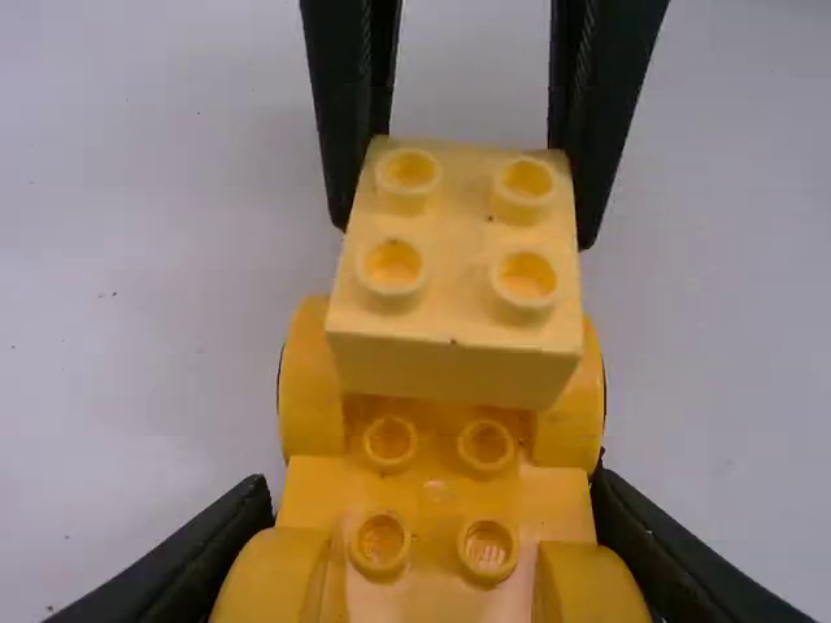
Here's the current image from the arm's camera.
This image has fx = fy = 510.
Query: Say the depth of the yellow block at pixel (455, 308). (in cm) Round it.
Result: Roughly 6 cm from the viewpoint.
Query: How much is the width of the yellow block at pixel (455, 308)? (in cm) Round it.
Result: I'd put it at 3 cm.
